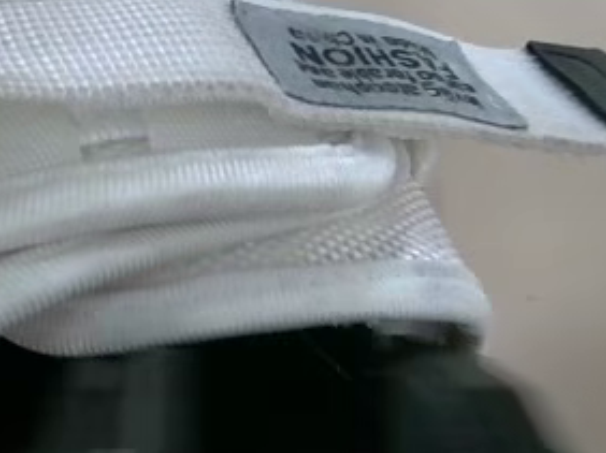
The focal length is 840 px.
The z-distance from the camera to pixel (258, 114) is 8.3 centimeters.
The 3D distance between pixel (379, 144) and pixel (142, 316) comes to 3.2 centimeters.
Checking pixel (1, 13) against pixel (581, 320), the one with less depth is pixel (1, 13).
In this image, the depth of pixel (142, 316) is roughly 7.6 centimeters.
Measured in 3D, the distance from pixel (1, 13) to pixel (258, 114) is 2.6 centimeters.
